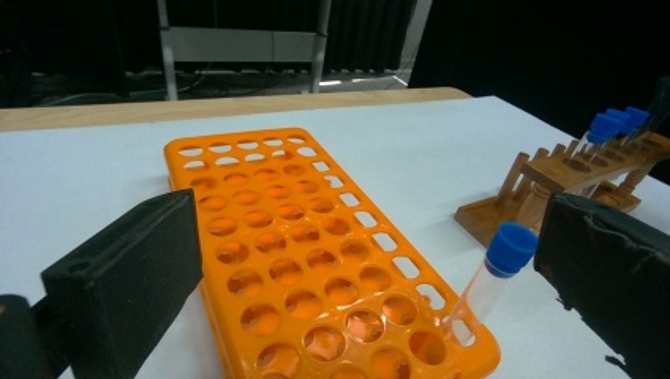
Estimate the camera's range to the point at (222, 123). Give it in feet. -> about 1.3 feet
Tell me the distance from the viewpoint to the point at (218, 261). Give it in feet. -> about 0.6 feet
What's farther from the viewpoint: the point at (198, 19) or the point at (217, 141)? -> the point at (198, 19)
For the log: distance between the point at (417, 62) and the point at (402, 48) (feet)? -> about 3.8 feet
